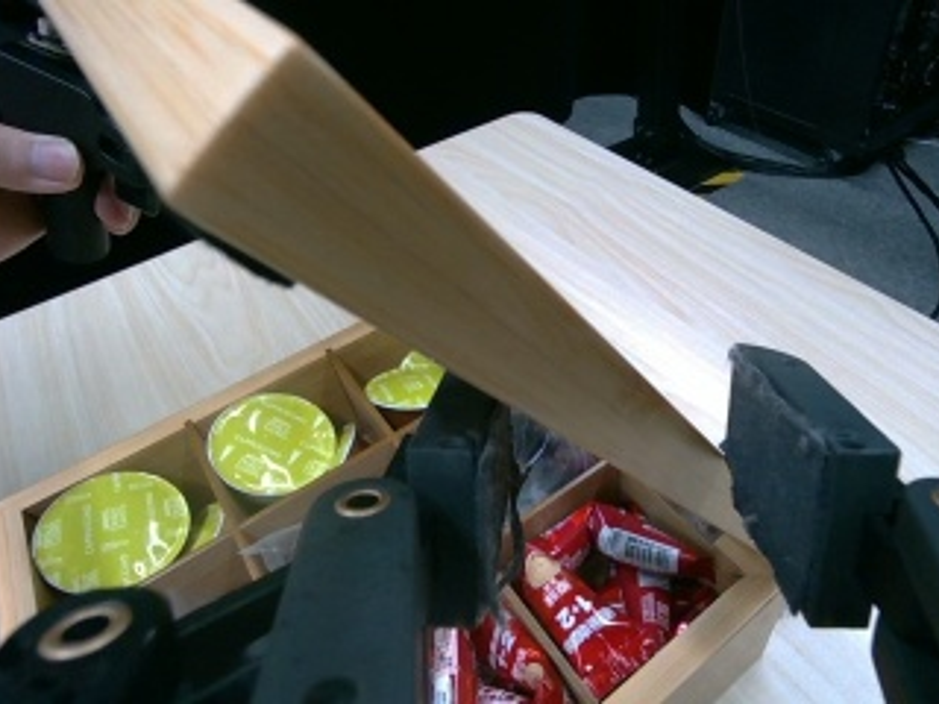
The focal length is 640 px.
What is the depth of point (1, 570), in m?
0.24
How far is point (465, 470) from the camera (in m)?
0.07
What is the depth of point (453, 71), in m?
1.31
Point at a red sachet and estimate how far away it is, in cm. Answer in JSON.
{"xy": [629, 538], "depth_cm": 24.4}
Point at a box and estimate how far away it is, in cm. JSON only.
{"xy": [327, 374], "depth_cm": 31.8}
